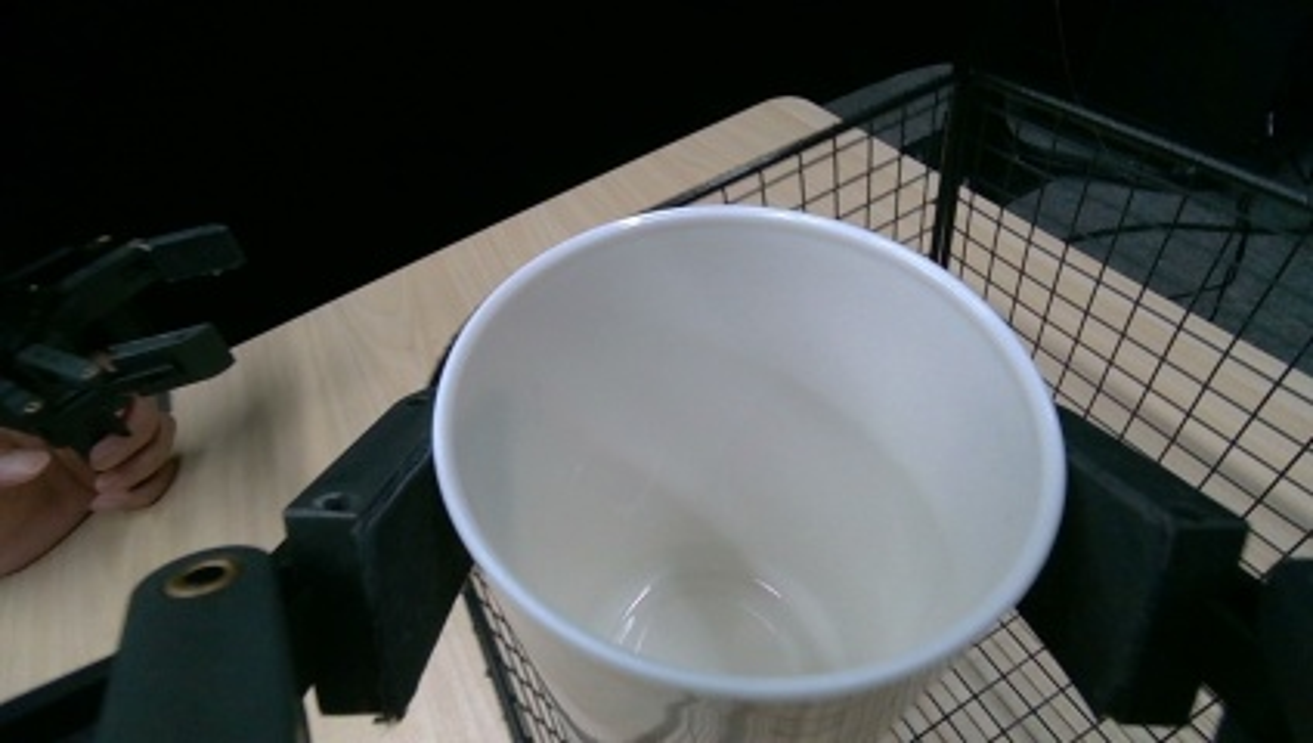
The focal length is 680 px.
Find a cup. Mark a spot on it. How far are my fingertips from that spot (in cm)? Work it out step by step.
Where the fingertips would meet: at (708, 410), depth: about 11.2 cm
Cup: at (744, 465), depth: about 11.7 cm
Forward = object depth - fingertip depth = 11.7 - 11.2 = 0.5 cm
Right of the fingertips: about 0.7 cm
Down from the fingertips: about 1.0 cm
Straight-line distance = sqrt(forward^2 + right^2 + down^2) = sqrt(0.5^2 + 0.7^2 + 1.0^2) = 1.3 cm
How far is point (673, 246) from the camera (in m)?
0.090
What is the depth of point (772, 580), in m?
0.131
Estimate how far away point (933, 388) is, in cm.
8.4
